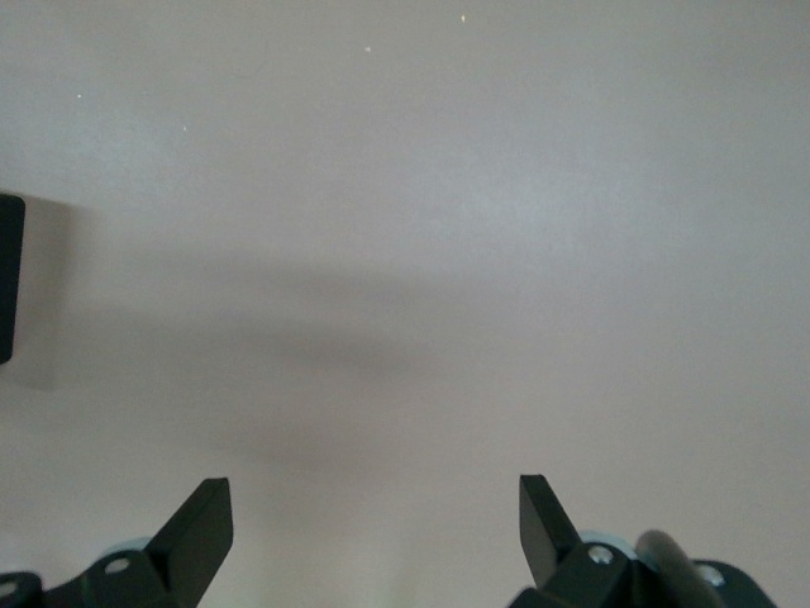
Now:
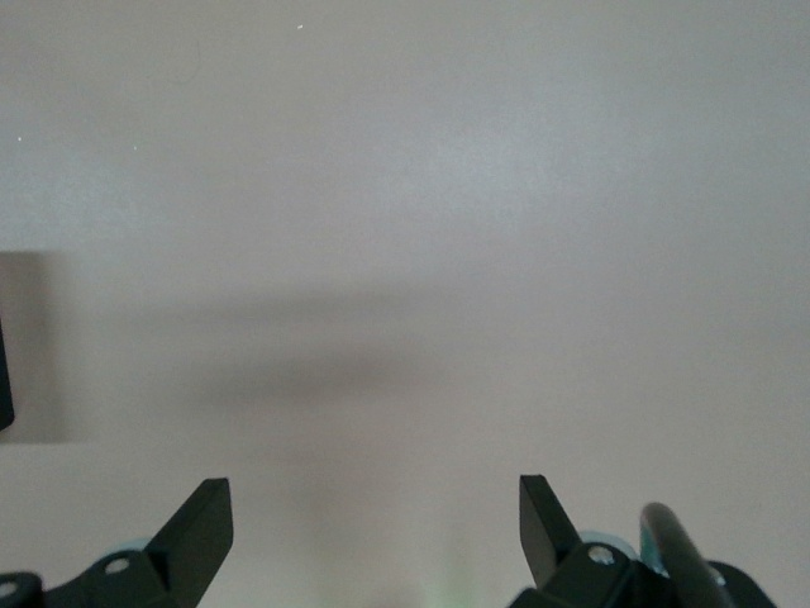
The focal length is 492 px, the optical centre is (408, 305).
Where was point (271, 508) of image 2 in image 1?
[234, 500]
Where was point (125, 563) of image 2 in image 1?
on the gripper
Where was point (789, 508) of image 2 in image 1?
out of view
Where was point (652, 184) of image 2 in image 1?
[674, 274]
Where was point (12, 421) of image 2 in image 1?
[8, 359]
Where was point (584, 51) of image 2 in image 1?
[636, 132]
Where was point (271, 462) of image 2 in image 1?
[244, 457]
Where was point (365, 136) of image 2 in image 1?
[405, 166]
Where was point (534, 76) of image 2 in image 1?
[582, 146]
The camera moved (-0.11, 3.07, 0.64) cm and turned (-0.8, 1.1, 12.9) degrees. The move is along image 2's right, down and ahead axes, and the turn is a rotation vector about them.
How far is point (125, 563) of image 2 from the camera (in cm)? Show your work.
Match in image 1: it moves with the camera, so can't triangulate
Depth ≈ 10.5 cm
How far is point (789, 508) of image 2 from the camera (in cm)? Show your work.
Match in image 1: out of view, so can't triangulate
Depth ≈ 63.8 cm
